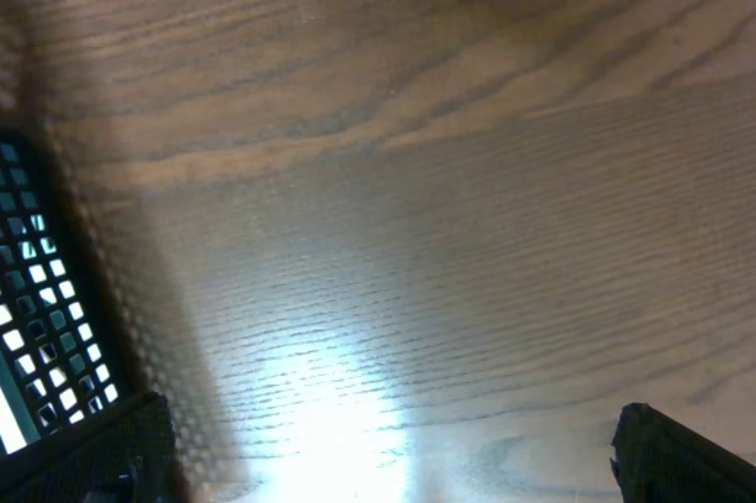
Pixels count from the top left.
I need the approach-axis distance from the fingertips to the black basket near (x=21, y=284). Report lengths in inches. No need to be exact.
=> 5 in
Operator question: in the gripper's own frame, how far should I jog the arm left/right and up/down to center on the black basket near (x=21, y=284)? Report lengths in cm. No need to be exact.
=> left by 17 cm and down by 3 cm
